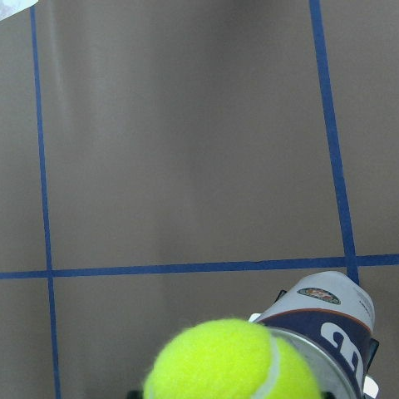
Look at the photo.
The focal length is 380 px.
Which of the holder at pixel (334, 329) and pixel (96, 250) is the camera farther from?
Pixel (96, 250).
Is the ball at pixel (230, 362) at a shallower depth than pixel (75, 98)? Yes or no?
Yes.
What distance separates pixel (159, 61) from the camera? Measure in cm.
Approximately 47 centimeters.
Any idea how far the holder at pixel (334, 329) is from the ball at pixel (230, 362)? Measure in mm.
Approximately 109 millimeters.
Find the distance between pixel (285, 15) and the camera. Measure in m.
Approximately 0.40 meters.
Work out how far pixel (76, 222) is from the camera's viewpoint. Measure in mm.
Approximately 526 millimeters.
